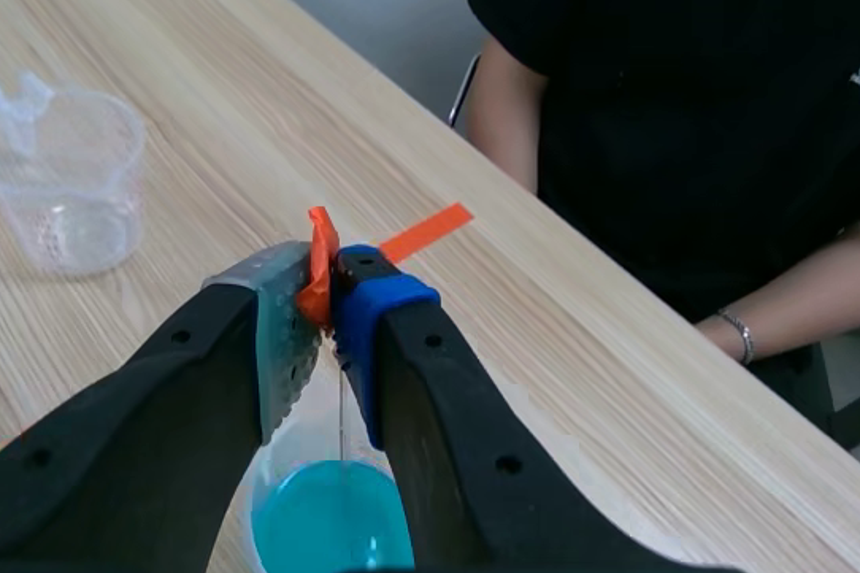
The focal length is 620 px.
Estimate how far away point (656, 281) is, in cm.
64.8
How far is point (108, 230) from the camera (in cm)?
36.7
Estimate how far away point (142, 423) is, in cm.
7.2
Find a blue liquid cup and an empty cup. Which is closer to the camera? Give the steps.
Blue liquid cup: at (327, 532), depth: about 30.7 cm
Empty cup: at (59, 175), depth: about 41.9 cm
Depths: 30.7 < 41.9
Answer: blue liquid cup
